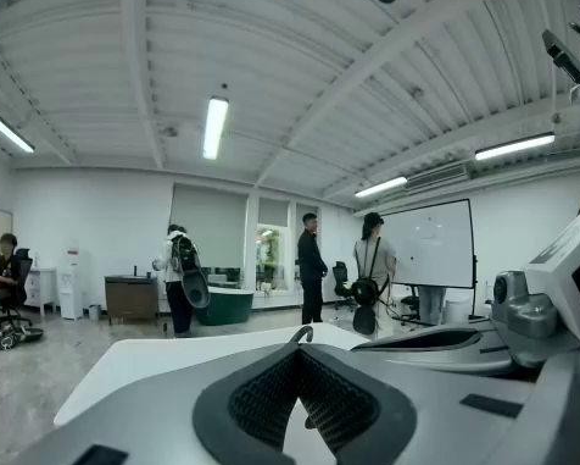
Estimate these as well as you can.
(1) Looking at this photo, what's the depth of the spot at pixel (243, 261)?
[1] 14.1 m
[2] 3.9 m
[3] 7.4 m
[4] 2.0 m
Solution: 2
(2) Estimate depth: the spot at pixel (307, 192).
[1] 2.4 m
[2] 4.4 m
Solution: 2
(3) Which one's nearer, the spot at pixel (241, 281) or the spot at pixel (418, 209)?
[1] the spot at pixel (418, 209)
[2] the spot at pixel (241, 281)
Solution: 1
